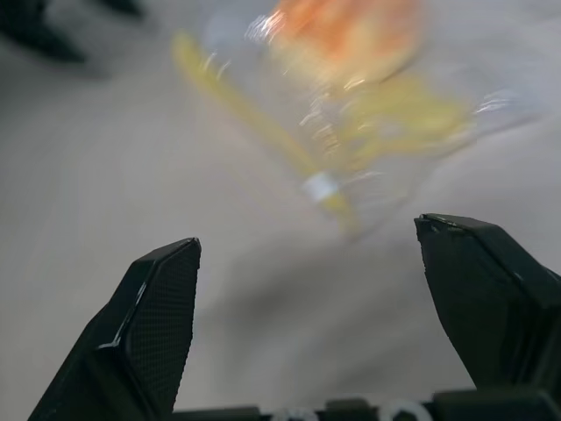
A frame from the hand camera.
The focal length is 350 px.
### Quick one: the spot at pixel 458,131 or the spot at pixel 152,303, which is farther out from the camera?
the spot at pixel 458,131

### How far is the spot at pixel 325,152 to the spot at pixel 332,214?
about 0.038 m

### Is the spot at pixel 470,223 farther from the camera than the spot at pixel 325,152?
no

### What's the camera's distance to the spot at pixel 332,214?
about 0.164 m

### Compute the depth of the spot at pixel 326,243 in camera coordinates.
about 0.155 m

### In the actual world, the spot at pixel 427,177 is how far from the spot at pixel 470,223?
about 0.099 m

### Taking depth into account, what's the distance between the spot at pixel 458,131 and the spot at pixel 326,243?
about 0.099 m

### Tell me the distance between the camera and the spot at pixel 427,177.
about 0.171 m

